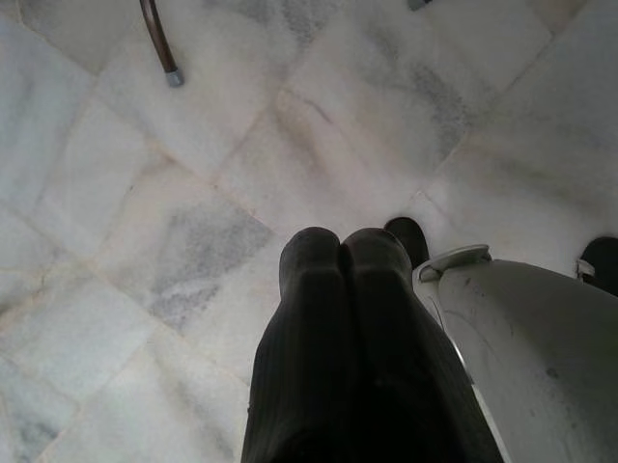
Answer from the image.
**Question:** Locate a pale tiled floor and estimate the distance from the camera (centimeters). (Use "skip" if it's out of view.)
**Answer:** x=175, y=193, 64.6 centimetres

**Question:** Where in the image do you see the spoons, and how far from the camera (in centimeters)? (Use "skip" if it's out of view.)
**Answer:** skip

